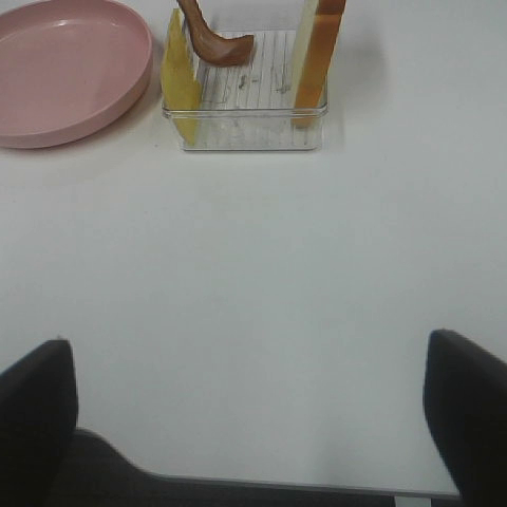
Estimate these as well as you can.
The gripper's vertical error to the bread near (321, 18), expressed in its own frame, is 80 mm up.
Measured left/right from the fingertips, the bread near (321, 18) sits 60 mm right.
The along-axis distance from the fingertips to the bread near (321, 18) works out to 301 mm.
